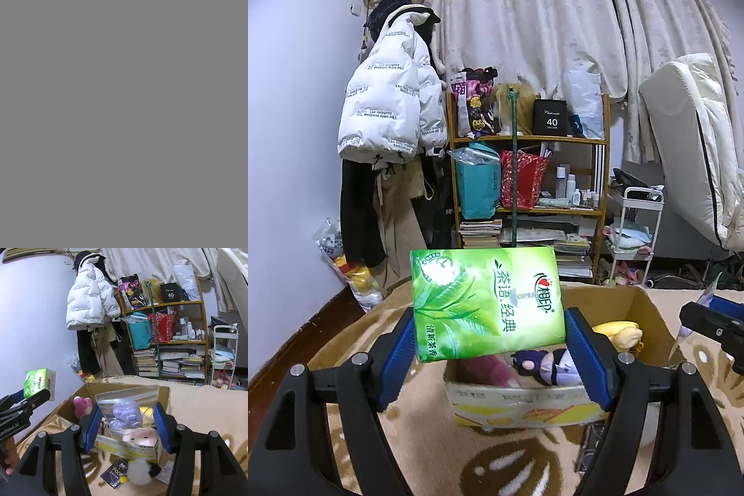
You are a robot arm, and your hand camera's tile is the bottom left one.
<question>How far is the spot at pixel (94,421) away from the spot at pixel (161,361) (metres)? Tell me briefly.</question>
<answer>About 1.03 m apart.</answer>
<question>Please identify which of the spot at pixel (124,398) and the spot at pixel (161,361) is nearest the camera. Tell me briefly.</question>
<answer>Going with the spot at pixel (124,398).</answer>
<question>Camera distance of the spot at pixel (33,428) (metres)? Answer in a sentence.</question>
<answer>The camera is 0.86 m from the spot at pixel (33,428).</answer>
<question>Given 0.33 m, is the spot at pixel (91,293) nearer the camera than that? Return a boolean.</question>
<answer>False</answer>
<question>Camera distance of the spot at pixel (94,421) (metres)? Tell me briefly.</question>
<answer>Estimated at 0.09 m.</answer>
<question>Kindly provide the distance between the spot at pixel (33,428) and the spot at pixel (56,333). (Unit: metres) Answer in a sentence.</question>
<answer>That's roughly 1.03 m.</answer>
